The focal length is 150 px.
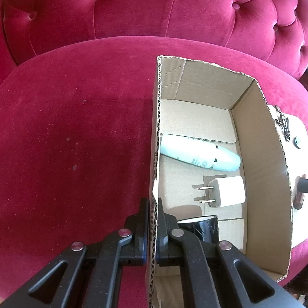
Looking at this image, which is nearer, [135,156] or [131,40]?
[135,156]

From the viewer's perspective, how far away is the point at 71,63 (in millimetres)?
213

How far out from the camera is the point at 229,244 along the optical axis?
5.9 centimetres

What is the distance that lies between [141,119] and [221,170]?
10.3 cm

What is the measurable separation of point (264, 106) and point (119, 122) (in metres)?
0.160

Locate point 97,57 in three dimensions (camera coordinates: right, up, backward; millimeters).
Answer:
(-99, 175, -220)

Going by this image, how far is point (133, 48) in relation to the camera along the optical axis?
0.236 meters

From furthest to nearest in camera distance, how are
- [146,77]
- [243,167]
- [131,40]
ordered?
[131,40] > [146,77] > [243,167]

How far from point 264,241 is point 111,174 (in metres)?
0.168

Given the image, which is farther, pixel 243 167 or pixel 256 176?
pixel 243 167

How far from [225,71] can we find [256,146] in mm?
85

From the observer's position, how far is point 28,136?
0.489ft

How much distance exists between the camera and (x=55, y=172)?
0.135 m

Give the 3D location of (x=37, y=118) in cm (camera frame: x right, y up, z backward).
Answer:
(-16.0, 5.2, -16.0)

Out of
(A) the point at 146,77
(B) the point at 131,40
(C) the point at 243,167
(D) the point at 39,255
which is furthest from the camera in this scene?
(B) the point at 131,40

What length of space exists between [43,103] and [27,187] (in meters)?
0.126

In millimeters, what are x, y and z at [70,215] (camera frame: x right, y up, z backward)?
(-80, -58, -120)

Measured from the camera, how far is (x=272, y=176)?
0.109 m

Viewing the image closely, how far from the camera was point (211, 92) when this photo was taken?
0.158 meters

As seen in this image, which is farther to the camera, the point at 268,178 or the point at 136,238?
the point at 268,178

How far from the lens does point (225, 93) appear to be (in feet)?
0.516

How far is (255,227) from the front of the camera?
119mm

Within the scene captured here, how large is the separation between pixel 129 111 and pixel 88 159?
0.072 m
